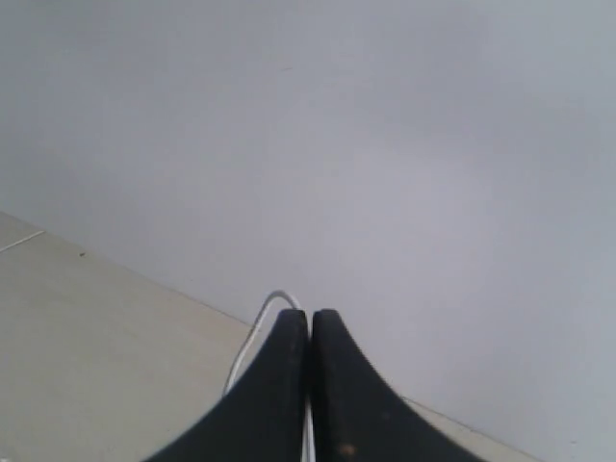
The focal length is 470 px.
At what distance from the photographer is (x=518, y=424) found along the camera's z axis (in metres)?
0.506

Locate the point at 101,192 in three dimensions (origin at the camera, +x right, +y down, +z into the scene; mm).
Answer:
(-300, -30, 699)

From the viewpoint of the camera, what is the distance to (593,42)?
0.328 meters

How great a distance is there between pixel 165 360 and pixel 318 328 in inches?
21.91

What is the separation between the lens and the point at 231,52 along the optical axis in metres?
0.471

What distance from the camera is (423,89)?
1.304ft

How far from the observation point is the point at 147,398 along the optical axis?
553mm

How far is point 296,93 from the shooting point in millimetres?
458

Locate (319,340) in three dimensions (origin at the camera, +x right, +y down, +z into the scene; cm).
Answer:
(0.3, 2.7, 9.9)

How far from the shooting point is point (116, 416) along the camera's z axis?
1.746 feet

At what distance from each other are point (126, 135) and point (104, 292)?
25.1cm

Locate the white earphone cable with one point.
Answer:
(252, 337)

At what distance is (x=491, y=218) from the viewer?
0.419m

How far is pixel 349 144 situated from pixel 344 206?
70mm

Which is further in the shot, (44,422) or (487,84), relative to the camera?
(44,422)

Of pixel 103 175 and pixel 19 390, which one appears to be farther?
pixel 103 175

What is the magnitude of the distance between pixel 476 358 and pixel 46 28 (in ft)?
2.065

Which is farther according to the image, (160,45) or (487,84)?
(160,45)
